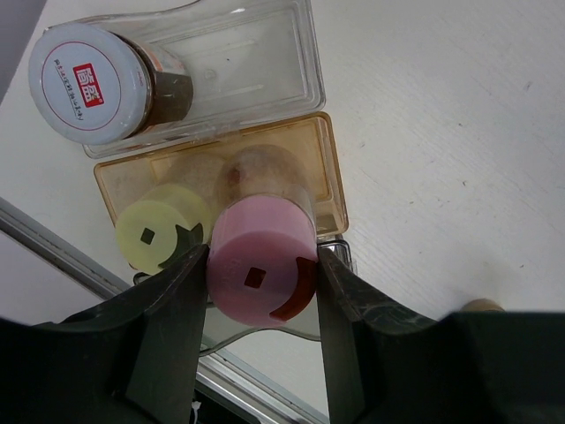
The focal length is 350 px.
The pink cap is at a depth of 13.2 cm.
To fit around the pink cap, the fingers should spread 4.0 cm.
